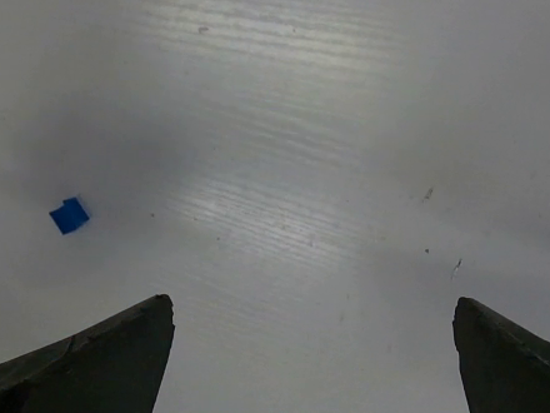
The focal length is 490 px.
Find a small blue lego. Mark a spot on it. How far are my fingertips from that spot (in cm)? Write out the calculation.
Where the fingertips would meet: at (311, 308), depth ≈ 14.9 cm
Small blue lego: at (70, 218), depth ≈ 28.8 cm
Ahead = object depth - fingertip depth = 28.8 - 14.9 = 13.9 cm
Right of the fingertips ≈ -14.7 cm
Down from the fingertips ≈ -3.6 cm
Total distance = √(ahead² + right² + down²) = √(13.9² + (-14.7)² + (-3.6)²) = 20.5 cm
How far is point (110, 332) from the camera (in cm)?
11.2
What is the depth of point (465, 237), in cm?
22.4
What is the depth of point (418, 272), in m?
0.235
